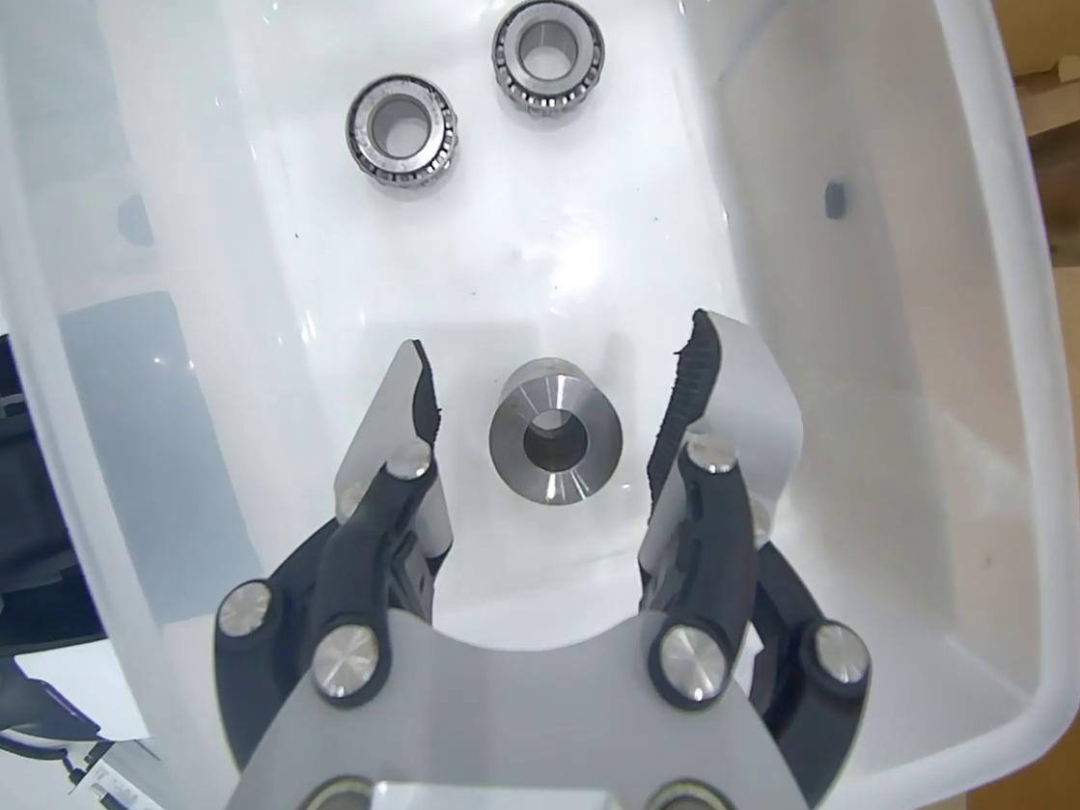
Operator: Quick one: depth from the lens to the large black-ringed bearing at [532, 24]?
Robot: The camera is 0.15 meters from the large black-ringed bearing at [532, 24].
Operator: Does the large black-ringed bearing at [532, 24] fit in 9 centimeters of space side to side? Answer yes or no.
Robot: Yes
